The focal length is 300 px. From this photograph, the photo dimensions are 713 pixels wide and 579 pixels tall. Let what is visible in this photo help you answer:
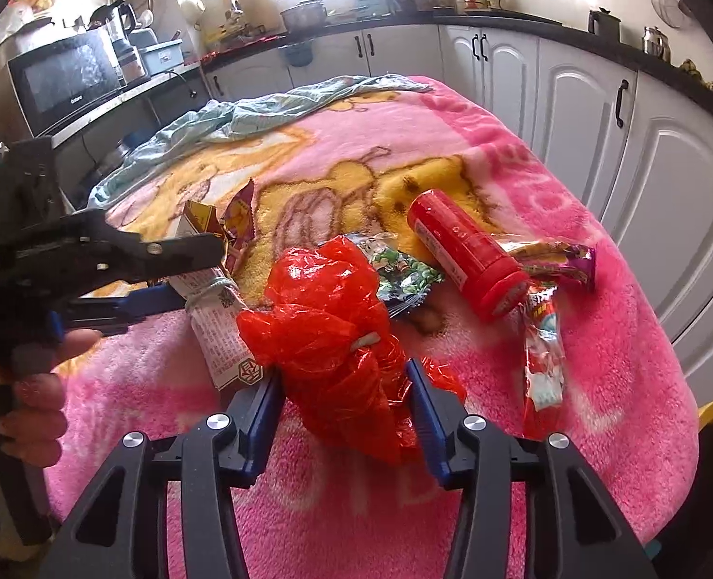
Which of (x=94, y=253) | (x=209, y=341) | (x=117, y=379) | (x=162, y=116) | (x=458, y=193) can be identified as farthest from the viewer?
(x=162, y=116)

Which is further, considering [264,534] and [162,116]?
[162,116]

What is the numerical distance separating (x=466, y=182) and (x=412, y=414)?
0.209 m

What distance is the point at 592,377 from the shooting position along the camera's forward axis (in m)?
0.111

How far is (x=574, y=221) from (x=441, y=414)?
20.4cm

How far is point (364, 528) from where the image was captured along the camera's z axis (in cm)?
9.8

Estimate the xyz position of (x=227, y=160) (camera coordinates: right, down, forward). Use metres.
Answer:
(-0.183, -0.186, 0.369)

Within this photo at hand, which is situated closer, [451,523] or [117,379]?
[451,523]

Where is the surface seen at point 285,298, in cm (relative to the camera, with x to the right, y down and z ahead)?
(-2.6, 0.3, 10.6)

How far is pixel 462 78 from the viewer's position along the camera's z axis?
3.721ft

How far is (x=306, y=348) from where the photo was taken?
95 mm

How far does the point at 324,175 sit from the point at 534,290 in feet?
0.714

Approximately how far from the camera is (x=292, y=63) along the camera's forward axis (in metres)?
1.162

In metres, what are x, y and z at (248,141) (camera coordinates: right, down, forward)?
(-0.166, -0.231, 0.400)

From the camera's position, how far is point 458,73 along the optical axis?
1154 millimetres

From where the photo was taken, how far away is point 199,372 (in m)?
0.160

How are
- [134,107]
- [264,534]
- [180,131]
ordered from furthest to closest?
[134,107]
[180,131]
[264,534]

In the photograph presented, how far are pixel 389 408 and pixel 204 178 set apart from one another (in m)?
0.379

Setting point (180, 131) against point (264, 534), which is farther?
point (180, 131)

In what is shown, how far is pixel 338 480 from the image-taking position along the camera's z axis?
0.375 feet

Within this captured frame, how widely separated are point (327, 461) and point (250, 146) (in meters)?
0.419

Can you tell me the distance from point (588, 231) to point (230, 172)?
390mm

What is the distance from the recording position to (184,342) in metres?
0.176
